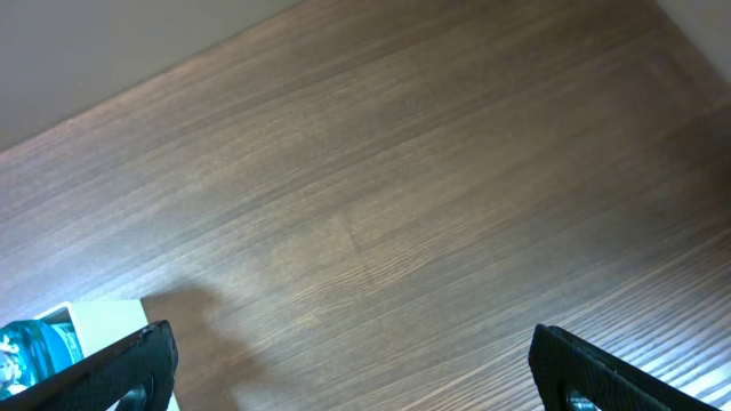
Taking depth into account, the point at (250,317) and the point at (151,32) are 36.0cm apart.
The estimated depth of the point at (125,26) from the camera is 41.9cm.
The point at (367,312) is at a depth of 41.1cm.
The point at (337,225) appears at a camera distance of 43.6cm.
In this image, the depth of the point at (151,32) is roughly 44.2cm.
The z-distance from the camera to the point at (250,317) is 41.8cm.
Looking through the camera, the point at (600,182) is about 42.8cm away.
